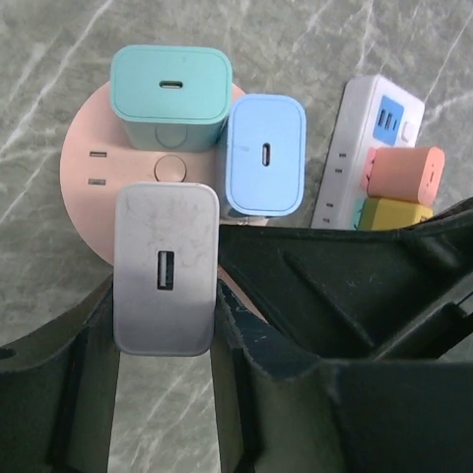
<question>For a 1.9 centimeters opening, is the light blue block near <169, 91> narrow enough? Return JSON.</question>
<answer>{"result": false}</answer>
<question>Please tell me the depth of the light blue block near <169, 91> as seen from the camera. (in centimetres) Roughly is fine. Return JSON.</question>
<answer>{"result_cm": 12}</answer>
